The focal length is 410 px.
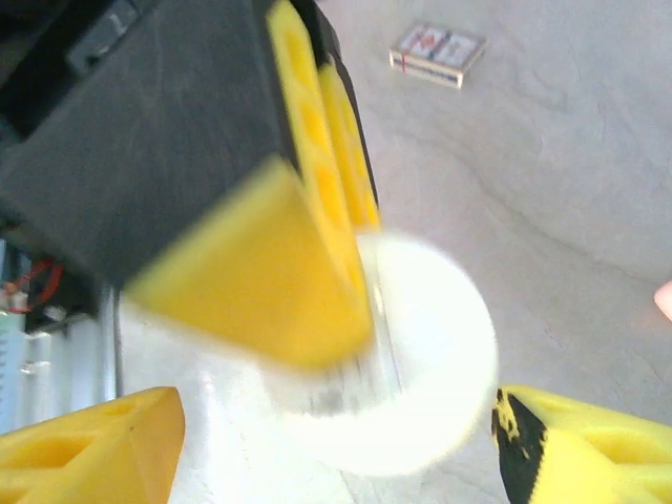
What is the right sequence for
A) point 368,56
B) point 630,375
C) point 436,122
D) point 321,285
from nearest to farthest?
point 321,285, point 630,375, point 436,122, point 368,56

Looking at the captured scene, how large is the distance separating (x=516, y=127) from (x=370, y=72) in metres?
0.175

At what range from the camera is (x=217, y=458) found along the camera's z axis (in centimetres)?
30.0

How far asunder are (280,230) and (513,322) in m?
0.298

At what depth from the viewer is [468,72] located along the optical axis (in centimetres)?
44.3

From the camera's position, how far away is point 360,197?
9.9 centimetres

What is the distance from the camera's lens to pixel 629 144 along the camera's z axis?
1.212 feet

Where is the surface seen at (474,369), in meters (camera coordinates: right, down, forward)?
(0.026, 0.021, 0.075)

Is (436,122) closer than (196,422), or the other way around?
(196,422)

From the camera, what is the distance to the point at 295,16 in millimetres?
72

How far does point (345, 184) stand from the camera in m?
0.095

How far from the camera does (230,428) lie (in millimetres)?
308

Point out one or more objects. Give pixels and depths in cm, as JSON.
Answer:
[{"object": "blurred case", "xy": [382, 338], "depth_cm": 7.6}]

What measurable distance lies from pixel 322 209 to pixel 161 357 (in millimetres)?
332

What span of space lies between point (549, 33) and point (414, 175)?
0.247 metres

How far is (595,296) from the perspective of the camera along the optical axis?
0.310 metres

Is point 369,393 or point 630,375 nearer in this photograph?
point 369,393

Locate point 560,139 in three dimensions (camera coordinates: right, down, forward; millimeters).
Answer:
(215, -107, 384)
